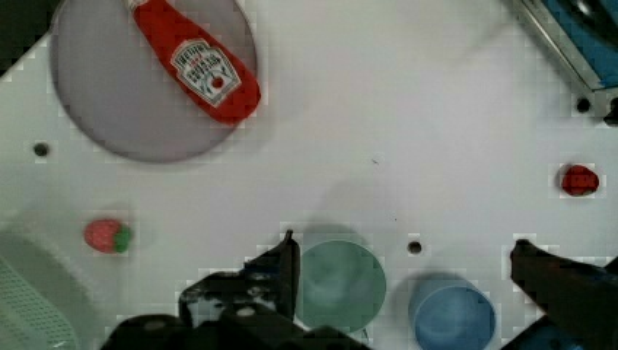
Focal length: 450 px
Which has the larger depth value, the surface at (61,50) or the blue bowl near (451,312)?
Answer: The blue bowl near (451,312).
